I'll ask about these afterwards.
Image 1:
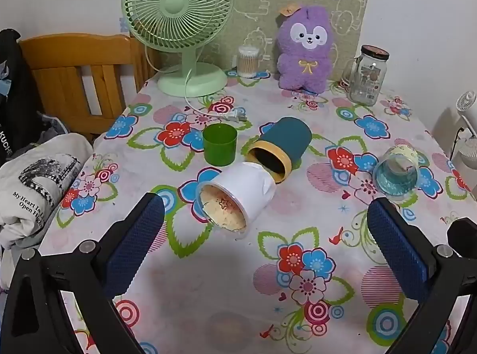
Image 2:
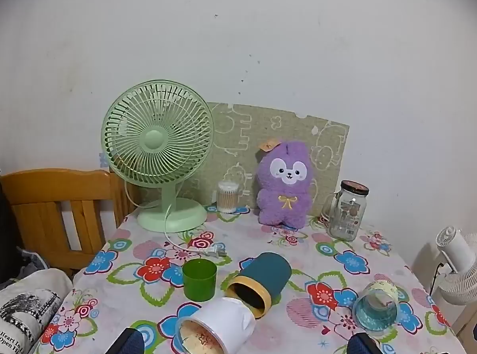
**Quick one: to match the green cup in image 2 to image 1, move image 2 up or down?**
Up.

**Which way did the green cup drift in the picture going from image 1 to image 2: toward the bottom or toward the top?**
Toward the bottom.

